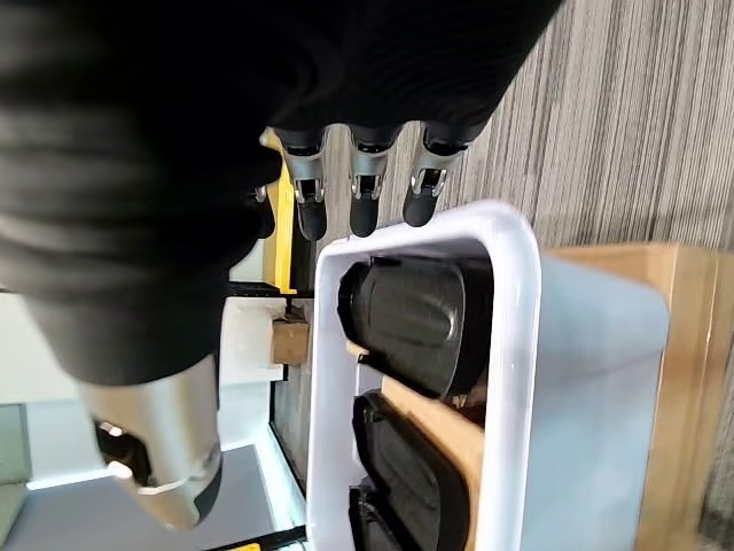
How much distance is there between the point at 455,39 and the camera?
63 mm

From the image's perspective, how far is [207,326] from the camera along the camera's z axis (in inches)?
2.55

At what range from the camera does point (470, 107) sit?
82 mm

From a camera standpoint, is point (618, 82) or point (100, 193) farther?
point (618, 82)

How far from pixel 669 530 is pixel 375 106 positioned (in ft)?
1.839

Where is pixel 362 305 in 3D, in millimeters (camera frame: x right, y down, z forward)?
(18, 17, 471)

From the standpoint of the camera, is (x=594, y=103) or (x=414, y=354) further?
(x=594, y=103)

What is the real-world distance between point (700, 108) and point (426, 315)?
0.429 metres

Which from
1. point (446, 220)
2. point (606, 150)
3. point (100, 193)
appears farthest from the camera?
point (606, 150)

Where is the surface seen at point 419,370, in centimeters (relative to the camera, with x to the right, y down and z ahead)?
(7.1, 7.9, 36.8)

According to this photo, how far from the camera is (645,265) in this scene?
14.73 inches

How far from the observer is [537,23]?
2.55 inches

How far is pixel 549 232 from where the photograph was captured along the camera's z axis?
1.961ft

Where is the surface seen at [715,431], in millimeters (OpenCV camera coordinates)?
(418, 158, 408)

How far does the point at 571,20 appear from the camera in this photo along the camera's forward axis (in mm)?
538

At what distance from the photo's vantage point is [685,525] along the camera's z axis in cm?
41.2

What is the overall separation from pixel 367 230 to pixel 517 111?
0.592 m

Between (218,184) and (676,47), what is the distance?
0.640 metres

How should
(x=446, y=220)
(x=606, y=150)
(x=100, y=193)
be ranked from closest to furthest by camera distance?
1. (x=100, y=193)
2. (x=446, y=220)
3. (x=606, y=150)

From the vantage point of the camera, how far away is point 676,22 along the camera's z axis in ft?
1.425

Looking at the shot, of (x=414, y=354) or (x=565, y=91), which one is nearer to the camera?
(x=414, y=354)

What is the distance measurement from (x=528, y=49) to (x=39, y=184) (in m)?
0.086

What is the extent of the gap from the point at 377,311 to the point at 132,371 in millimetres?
383
